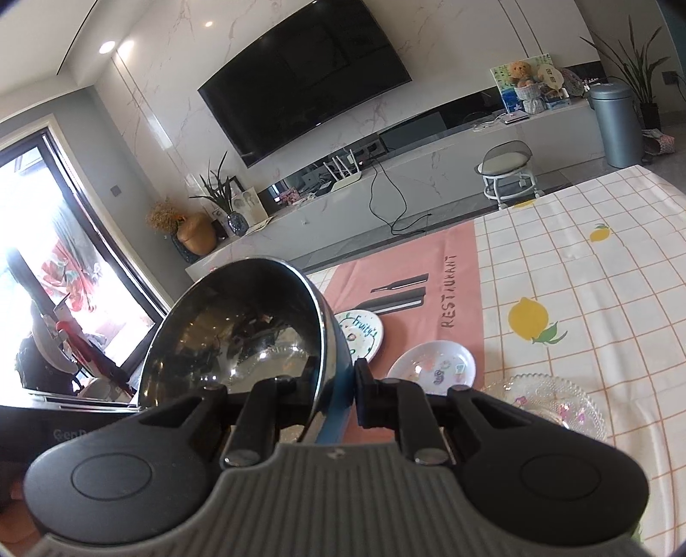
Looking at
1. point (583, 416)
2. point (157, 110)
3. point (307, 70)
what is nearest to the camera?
point (583, 416)

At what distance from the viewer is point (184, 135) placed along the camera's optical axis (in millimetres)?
2069

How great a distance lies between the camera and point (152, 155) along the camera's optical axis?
2.264m

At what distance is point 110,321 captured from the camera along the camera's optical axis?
8.398ft

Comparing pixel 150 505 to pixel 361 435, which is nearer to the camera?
pixel 150 505

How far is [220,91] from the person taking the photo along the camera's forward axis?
1.696m

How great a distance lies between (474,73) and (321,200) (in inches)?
46.58

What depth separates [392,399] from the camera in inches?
3.63

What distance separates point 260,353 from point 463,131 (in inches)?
71.08

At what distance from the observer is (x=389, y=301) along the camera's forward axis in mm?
484

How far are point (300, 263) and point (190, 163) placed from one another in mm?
1248

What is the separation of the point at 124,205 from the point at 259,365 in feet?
9.644

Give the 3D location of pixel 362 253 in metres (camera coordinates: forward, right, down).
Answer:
(1.694, 0.131, -0.192)

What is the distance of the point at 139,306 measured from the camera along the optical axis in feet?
8.370

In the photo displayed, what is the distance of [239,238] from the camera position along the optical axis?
7.293ft

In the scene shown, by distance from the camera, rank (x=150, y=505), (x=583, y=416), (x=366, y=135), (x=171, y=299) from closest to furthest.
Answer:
(x=150, y=505), (x=583, y=416), (x=366, y=135), (x=171, y=299)

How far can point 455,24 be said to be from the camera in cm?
119.8

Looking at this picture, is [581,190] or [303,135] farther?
[303,135]

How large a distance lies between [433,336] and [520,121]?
147.1 cm

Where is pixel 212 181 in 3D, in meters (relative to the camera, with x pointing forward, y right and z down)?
(2.222, -0.954, -0.823)

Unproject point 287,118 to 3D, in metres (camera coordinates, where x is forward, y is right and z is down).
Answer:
(1.739, -0.303, -1.030)

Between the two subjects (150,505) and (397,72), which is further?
(397,72)

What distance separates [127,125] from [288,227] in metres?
1.873
